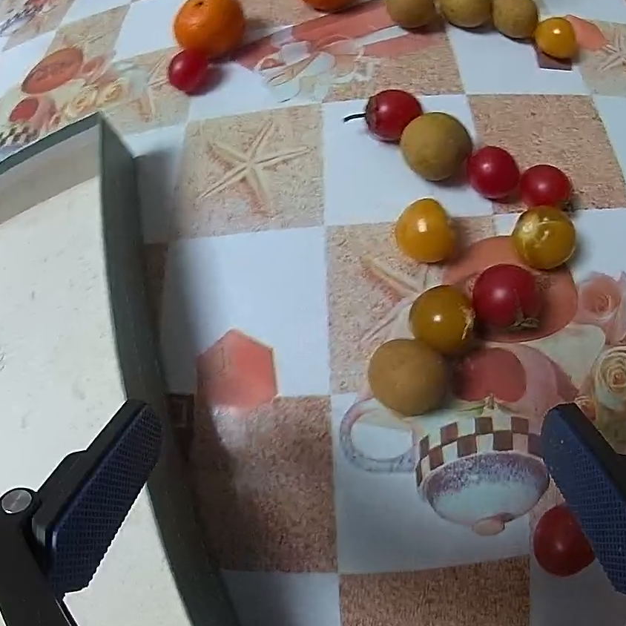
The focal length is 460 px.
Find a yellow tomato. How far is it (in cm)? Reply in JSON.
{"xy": [424, 236], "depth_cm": 15.3}
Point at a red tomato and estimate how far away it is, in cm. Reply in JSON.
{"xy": [560, 544], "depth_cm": 11.4}
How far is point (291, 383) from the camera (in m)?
0.155
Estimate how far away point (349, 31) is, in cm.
21.6
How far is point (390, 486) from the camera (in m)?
0.140
